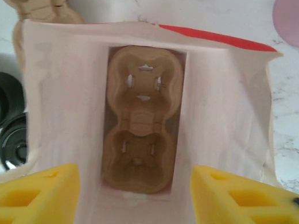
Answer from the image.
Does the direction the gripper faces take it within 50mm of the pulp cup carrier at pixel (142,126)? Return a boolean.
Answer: false
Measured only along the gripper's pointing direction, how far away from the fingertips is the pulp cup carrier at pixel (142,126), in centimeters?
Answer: approx. 20cm
